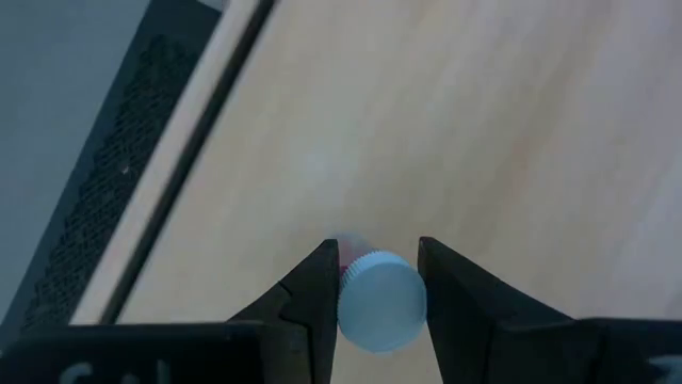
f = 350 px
**Say the depth of the spot at pixel <363, 319>. In cm, please.**
about 9.4 centimetres

**Say the depth of the spot at pixel <80, 65>. In cm, please.**
about 113.0 centimetres

**Say the depth of the small white-capped pink bottle at <380, 301>. In cm, please.**
about 9.3 centimetres

